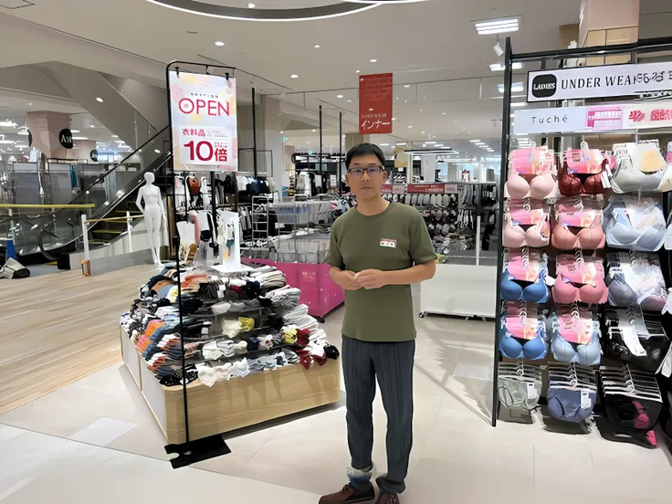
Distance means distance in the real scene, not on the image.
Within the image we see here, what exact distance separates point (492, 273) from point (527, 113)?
9.79ft

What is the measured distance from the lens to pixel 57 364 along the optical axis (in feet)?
14.7

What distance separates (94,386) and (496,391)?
3163mm

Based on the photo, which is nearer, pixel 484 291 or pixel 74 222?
pixel 484 291

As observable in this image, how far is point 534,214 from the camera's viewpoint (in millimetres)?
3053

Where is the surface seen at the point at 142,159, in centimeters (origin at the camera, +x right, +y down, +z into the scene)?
(-489, -235, 1216)

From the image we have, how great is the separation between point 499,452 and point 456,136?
20.1m

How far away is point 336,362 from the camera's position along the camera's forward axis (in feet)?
11.5

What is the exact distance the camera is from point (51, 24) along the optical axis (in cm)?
616

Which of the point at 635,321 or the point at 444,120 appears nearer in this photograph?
the point at 635,321

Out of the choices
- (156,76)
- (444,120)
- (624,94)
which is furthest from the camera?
(444,120)

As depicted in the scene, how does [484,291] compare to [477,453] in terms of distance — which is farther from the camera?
[484,291]

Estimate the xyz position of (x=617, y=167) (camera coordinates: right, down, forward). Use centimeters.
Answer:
(171, -51, 292)

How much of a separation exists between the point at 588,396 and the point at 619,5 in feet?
10.6

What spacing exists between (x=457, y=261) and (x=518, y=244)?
2.92 metres

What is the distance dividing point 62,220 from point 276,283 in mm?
9007

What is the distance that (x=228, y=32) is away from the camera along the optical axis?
651 centimetres

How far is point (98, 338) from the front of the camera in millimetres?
5266

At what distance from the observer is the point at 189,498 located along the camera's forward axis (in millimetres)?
2498

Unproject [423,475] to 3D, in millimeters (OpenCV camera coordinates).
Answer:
(486, 1244, 2674)

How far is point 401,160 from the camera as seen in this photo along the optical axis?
11.4 meters

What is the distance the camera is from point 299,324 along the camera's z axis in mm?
3619

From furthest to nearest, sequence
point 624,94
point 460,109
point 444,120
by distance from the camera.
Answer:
point 444,120
point 460,109
point 624,94
